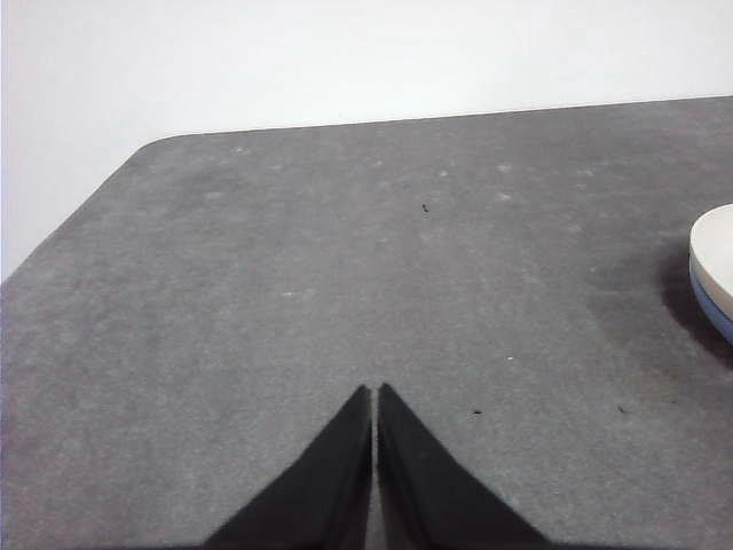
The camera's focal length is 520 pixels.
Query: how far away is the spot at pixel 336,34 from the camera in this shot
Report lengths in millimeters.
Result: About 643 mm from the camera.
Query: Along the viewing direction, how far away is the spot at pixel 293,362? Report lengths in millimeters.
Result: About 310 mm from the camera.
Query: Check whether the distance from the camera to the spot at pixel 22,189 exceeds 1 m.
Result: No.
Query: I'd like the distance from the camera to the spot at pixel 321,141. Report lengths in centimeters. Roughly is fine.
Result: It's roughly 65 cm from the lens.
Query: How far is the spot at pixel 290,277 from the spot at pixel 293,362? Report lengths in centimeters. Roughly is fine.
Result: Straight line: 10 cm.
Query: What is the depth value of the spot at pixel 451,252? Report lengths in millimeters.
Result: Its depth is about 406 mm.
